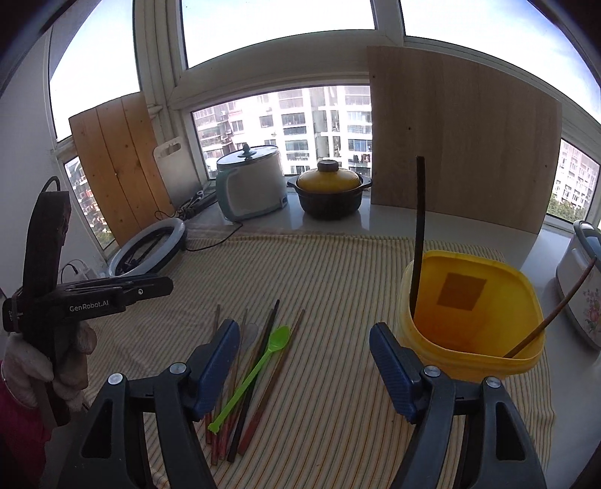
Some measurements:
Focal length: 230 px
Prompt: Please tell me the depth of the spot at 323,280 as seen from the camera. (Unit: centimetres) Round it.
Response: 38 cm.

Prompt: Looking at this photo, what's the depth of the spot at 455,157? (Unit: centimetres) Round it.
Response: 42 cm.

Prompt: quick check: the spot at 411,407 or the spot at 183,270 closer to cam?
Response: The spot at 411,407.

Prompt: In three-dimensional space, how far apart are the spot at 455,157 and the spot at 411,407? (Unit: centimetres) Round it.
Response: 56 cm.

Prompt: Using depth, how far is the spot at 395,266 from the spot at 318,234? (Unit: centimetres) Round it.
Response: 17 cm.

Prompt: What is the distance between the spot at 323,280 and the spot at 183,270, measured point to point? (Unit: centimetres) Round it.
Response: 29 cm.

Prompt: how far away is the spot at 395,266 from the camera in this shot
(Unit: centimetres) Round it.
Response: 38 cm.

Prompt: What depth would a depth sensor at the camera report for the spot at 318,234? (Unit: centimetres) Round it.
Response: 48 cm.

